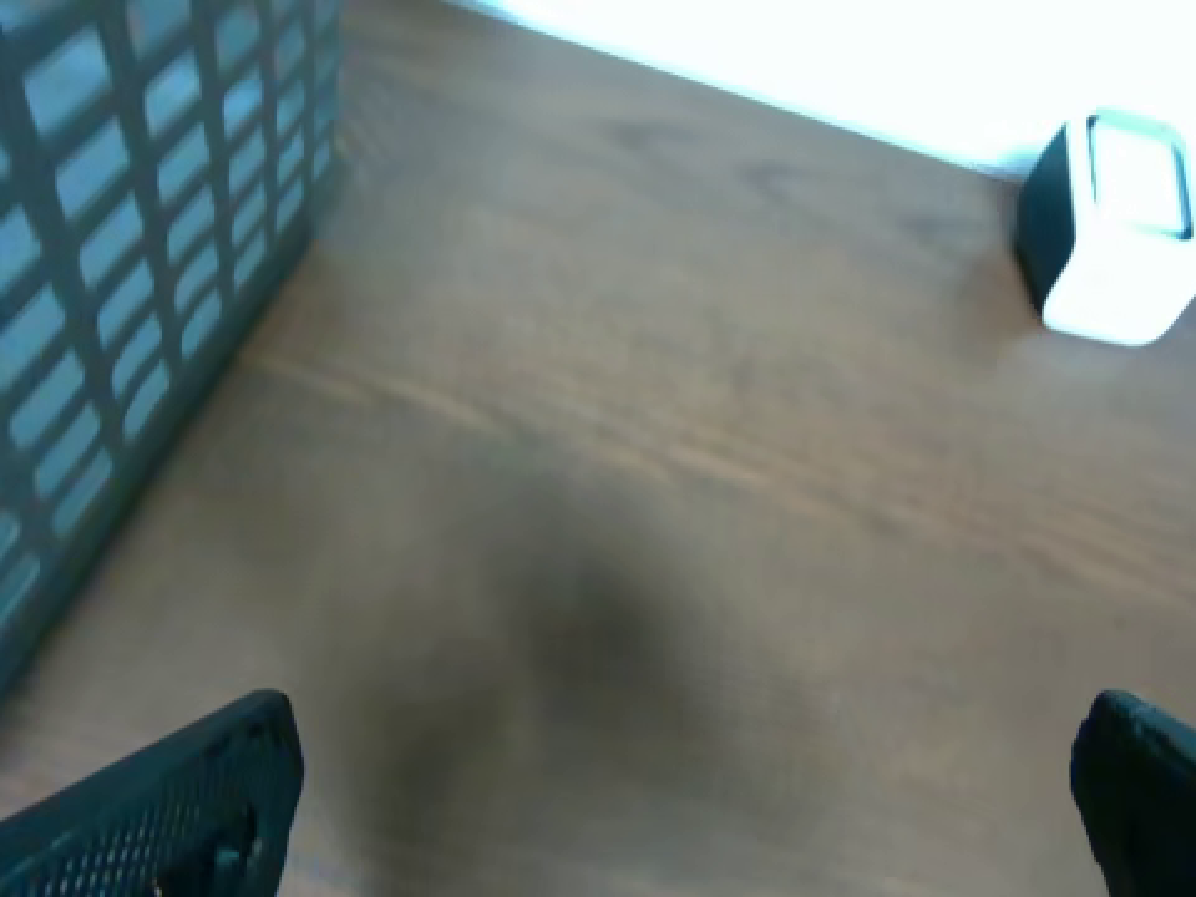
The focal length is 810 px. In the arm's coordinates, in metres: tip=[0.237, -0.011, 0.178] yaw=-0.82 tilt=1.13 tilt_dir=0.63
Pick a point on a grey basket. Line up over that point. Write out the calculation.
Grey basket: at (110, 125)
Spot straight below the gripper: below the picture
Offset right in the picture ≈ -0.130 m
Offset up in the picture ≈ 0.145 m
Picture right, in the arm's axes = (cos(yaw), sin(yaw)) = (cos(-0.82), sin(-0.82)) = (0.682, -0.731)
Picture up, in the arm's axes = (-sin(yaw), cos(yaw)) = (0.731, 0.682)
Move = offset right × picture right + offset up × picture up = -0.130 × (0.682, -0.731) + 0.145 × (0.731, 0.682) = (0.017, 0.194) m
New position = tip + move = (0.237, -0.011) + (0.017, 0.194) = (0.254, 0.183) m
Length of the move = √(0.017² + 0.194²) = 0.195 m
Already lined up (within 0.02 m)? 0.195 ≥ 0.02, so no
